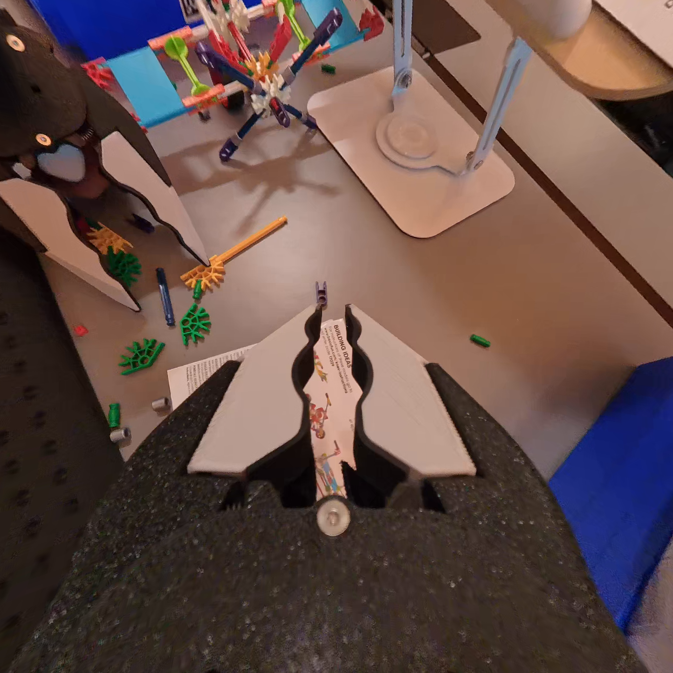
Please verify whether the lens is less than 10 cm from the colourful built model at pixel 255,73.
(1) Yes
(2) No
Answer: (2)
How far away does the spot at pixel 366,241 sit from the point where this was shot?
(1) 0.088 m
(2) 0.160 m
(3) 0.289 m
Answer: (3)
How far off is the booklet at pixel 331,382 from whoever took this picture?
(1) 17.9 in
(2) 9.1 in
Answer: (2)
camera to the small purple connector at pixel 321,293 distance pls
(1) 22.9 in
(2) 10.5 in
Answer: (2)
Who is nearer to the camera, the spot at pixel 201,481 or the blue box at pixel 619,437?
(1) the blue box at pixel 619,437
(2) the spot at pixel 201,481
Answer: (2)
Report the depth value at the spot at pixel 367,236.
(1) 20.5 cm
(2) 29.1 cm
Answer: (2)
